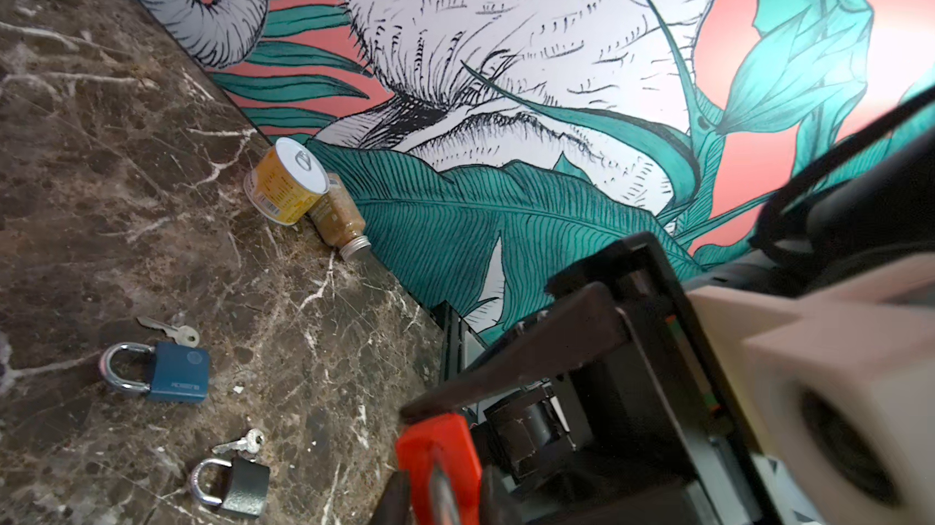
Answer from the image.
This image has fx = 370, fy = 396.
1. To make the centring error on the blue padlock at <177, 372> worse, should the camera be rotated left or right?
Right.
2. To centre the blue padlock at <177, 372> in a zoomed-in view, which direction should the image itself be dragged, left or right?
Right.
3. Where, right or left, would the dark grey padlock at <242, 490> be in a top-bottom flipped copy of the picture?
Left.
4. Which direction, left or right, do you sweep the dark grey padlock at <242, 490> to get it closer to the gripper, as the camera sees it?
Right.
